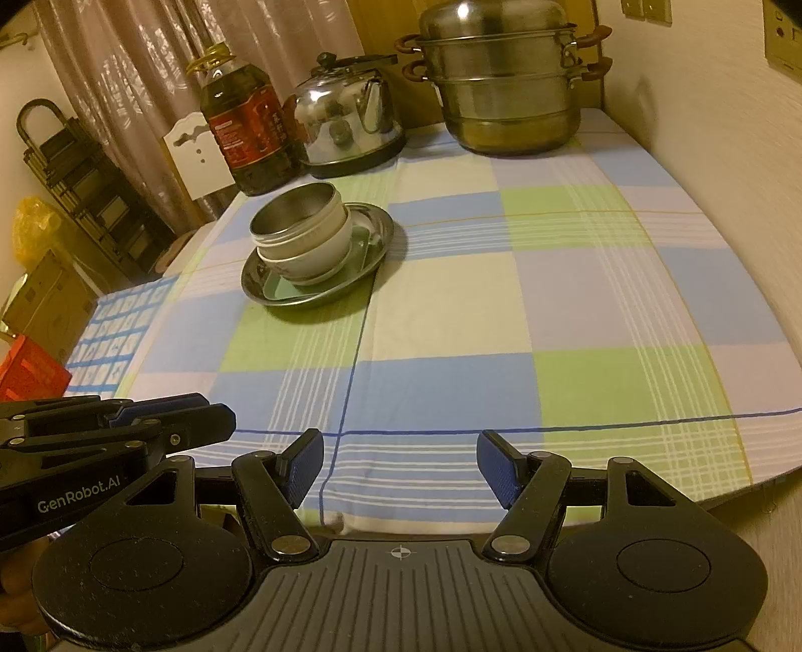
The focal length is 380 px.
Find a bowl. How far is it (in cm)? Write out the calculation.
Location: (310, 266)
Opposite edges: (274, 270), (351, 238)
Size in the image = √((351 - 274)² + (270 - 238)²) = 83 px
True size ≈ 9.9 cm
Depth = focal length × true size / size in the image = 380 × 9.9 / 83 = 45.3 cm
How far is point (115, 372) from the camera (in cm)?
99.2
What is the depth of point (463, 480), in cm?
26.6
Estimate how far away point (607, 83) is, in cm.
57.2
